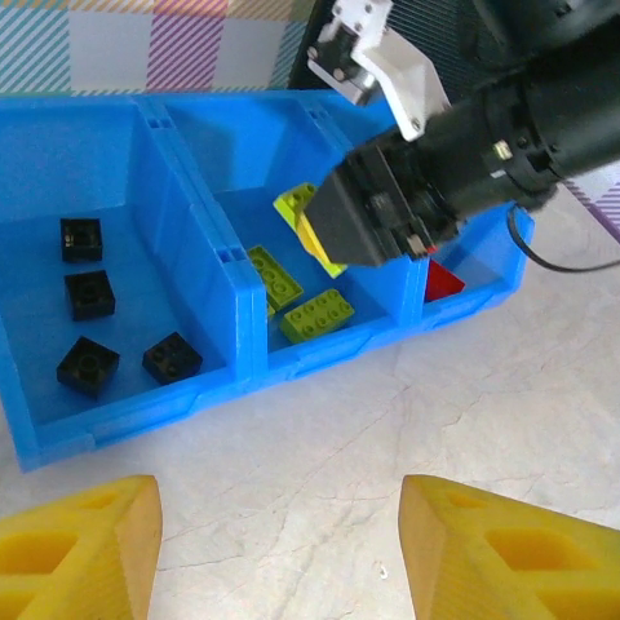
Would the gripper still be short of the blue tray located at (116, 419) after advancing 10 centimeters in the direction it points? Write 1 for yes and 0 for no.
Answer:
1
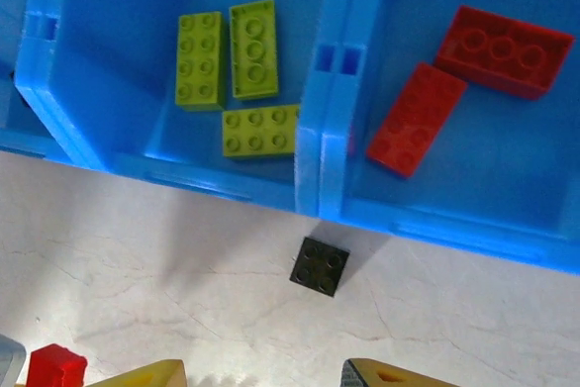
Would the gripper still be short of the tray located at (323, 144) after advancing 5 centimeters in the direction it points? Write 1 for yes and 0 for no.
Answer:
1
